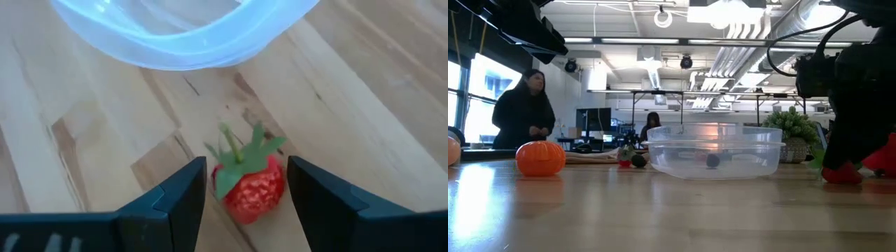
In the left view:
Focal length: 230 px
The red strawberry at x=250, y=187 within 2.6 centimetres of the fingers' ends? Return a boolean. true
